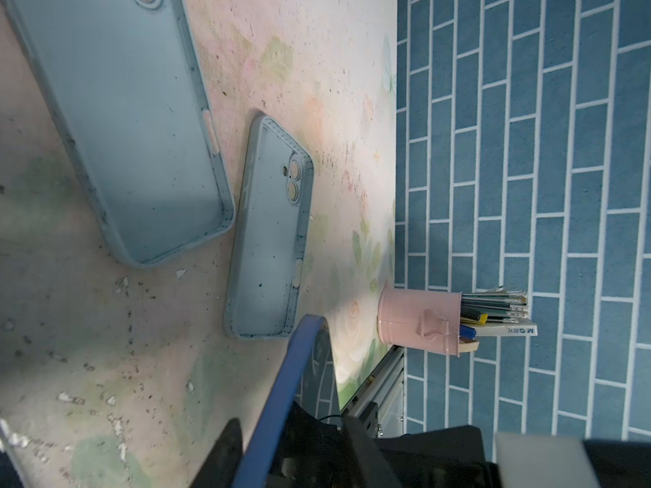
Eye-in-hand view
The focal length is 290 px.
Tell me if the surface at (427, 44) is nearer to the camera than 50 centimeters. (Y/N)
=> N.
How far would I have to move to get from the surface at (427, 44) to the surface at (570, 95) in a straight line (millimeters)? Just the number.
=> 253
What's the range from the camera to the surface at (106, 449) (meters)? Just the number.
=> 0.114
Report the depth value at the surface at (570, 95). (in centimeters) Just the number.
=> 51.7
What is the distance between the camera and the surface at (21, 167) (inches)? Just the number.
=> 3.7
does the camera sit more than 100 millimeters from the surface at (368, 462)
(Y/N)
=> N.
